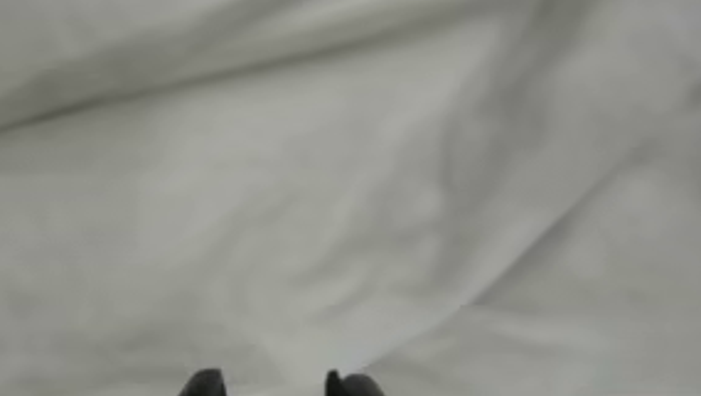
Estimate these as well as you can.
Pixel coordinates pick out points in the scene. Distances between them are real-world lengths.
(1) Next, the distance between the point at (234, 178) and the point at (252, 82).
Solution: about 0.9 inches
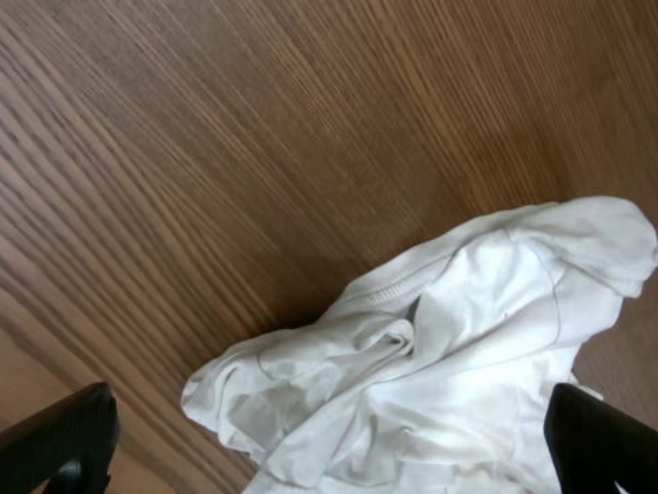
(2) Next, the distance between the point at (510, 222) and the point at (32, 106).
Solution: about 9.1 inches
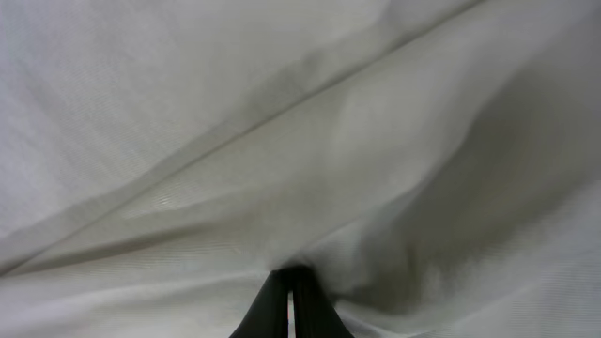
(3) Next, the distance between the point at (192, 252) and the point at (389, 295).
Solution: about 2.3 inches
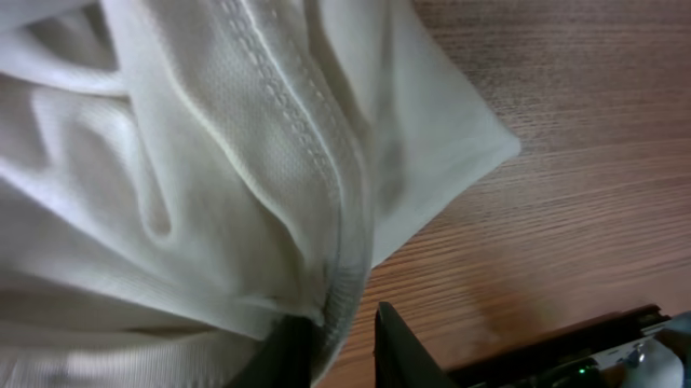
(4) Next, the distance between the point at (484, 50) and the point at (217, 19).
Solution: about 3.9 inches
